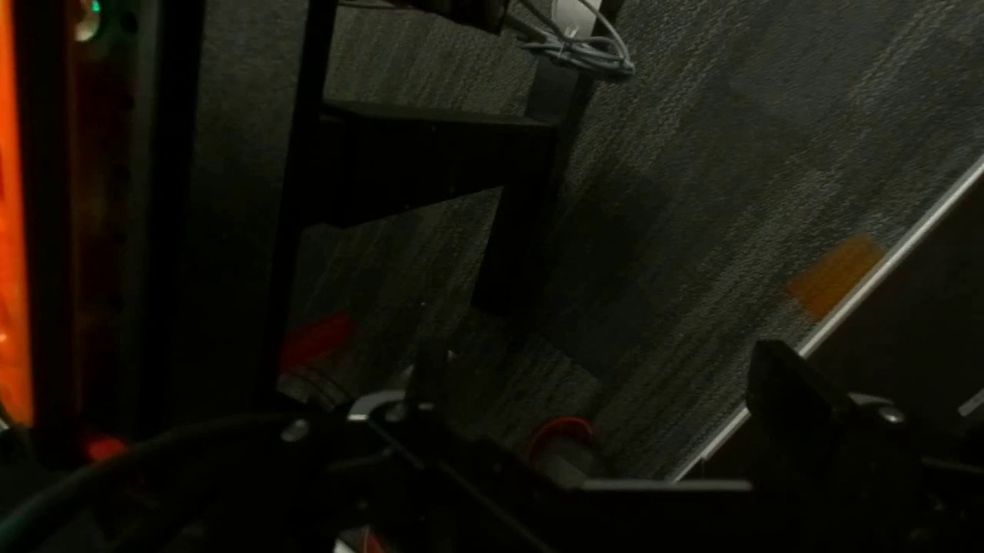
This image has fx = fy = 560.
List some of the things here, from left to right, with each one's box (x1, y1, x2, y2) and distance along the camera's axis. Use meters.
1. red object: [83, 434, 127, 462]; 0.232 m
2. black metal frame: [134, 0, 559, 435]; 0.214 m
3. red object: [278, 313, 352, 372]; 0.360 m
4. black metal frame: [293, 101, 556, 227]; 0.400 m
5. gray cable bundle: [519, 0, 635, 82]; 0.529 m
6. red object: [526, 417, 594, 462]; 1.089 m
7. orange panel: [788, 235, 883, 321]; 0.900 m

